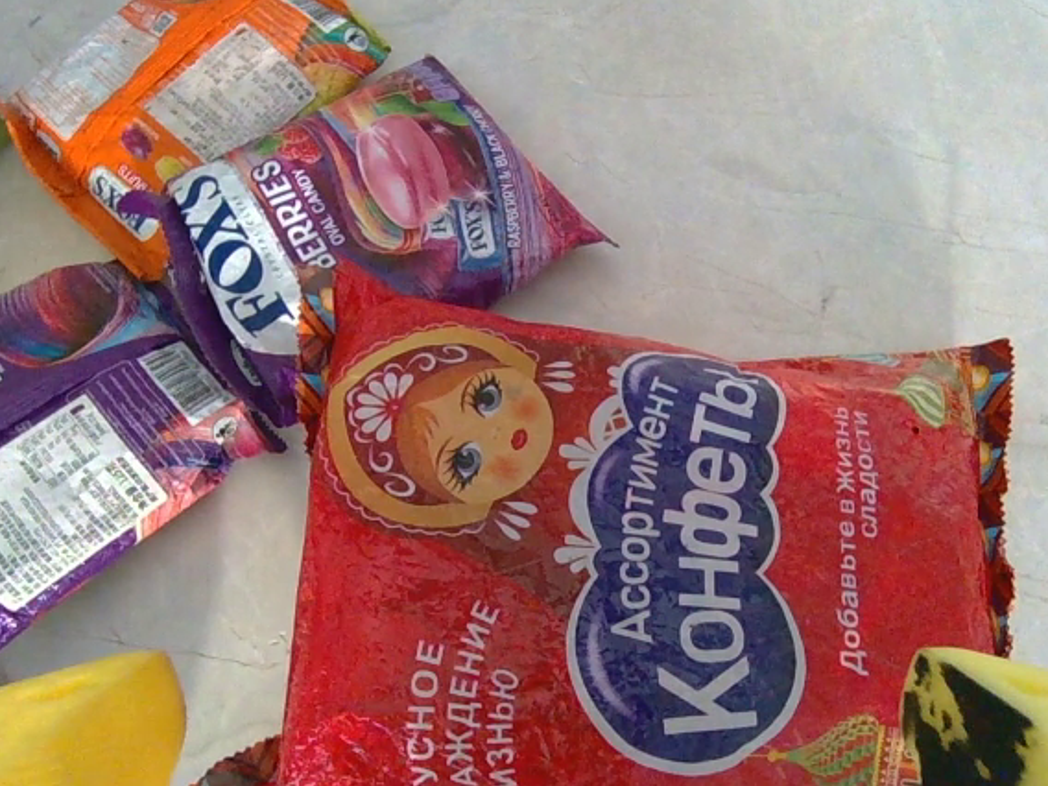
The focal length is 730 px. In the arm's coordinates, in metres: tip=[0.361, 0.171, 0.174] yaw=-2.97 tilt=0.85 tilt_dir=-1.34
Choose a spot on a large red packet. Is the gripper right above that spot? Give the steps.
Large red packet: at (631, 598)
Spot straight below the gripper: (568, 702)
Error right in the picture ≈ 0.018 m
Error up in the picture ≈ 0.025 m
Picture right, in the arm's axes = (cos(yaw), sin(yaw)) = (cos(-2.97), sin(-2.97)) = (-0.985, -0.171)
Picture up, in the arm's axes = (-sin(yaw), cos(yaw)) = (0.171, -0.985)
Move = error right · picture right + error up · picture up = 0.018 · (-0.985, -0.171) + 0.025 · (0.171, -0.985) = (-0.013, -0.028) m
New position = tip + move = (0.361, 0.171) + (-0.013, -0.028) = (0.348, 0.143) m
Length of the move = √((-0.013)² + (-0.028)²) = 0.031 m
Lined up (within 0.02 m)? 0.031 ≥ 0.02, so no
